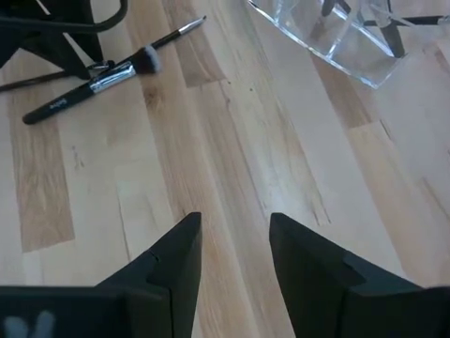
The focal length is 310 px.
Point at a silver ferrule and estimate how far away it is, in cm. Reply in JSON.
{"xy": [124, 71], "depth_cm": 30.3}
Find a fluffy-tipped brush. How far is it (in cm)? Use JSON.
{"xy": [142, 64], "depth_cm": 30.9}
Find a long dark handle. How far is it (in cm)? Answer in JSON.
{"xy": [82, 93], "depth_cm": 29.4}
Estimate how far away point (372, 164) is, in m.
0.277
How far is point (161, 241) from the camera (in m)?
0.080
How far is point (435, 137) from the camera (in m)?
0.284
